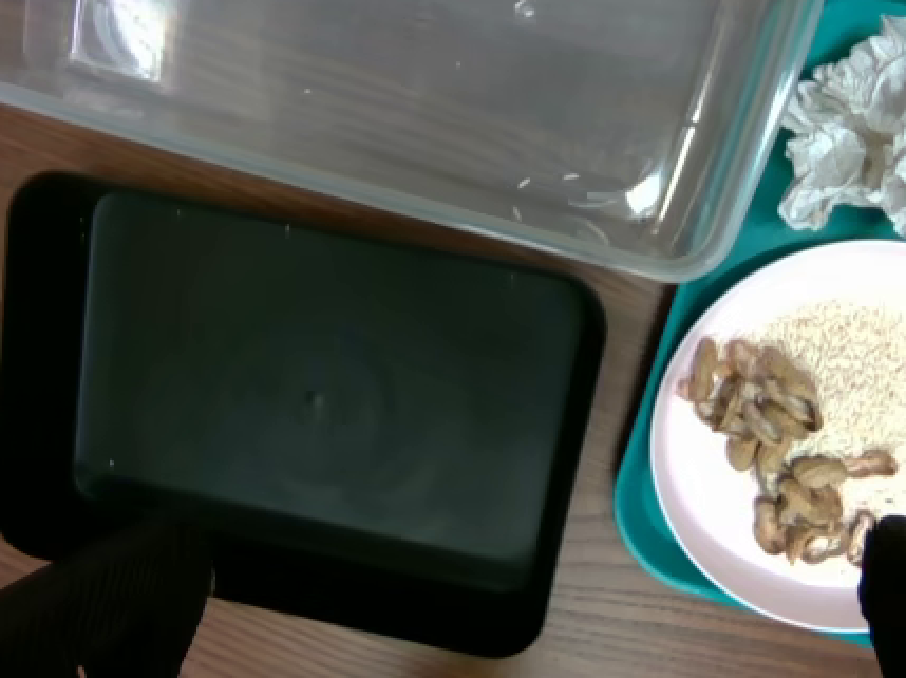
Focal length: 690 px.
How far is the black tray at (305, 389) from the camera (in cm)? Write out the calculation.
Physical span ~ 27.6 cm
Edge pixels: (1, 359), (572, 475)
Apparent span = sqrt((572 - 1)**2 + (475 - 359)**2) = 583 px
Depth = focal length * physical span / apparent span = 690 * 27.6 / 583 = 32.7 cm
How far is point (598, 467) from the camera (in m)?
0.343
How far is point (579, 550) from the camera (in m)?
0.351
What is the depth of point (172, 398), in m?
0.352
